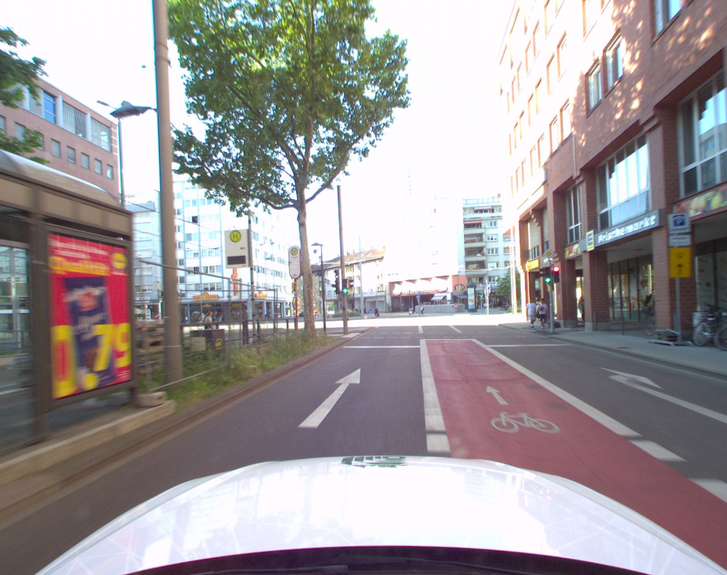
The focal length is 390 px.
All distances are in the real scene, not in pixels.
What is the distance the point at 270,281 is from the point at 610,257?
6031 cm

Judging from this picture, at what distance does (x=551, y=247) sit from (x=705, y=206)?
11275 mm

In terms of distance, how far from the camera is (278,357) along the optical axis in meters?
10.4

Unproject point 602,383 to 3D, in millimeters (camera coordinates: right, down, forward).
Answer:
(4512, 1789, 7283)

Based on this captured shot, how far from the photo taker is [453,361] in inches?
424

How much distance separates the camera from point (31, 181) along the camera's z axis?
3.95 metres

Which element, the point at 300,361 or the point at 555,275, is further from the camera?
the point at 555,275

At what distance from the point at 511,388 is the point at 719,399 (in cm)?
301

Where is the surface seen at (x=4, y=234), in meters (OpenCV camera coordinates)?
(-4.75, -0.67, 5.31)

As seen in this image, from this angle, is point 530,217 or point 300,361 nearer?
point 300,361

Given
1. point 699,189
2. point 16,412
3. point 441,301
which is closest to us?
point 16,412

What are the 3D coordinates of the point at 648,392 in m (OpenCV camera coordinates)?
(4.78, 1.73, 6.44)

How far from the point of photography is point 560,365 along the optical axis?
9534 millimetres

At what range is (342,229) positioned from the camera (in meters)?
22.3

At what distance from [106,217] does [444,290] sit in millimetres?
75064

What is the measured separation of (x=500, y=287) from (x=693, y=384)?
64028mm

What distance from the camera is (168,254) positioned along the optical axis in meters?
6.62

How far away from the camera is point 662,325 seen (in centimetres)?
1272

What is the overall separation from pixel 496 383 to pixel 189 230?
2667 inches

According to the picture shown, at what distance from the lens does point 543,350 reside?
1234 cm

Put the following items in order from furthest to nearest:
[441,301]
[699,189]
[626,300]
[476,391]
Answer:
[441,301] → [626,300] → [699,189] → [476,391]

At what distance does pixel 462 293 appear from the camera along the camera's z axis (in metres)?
77.9
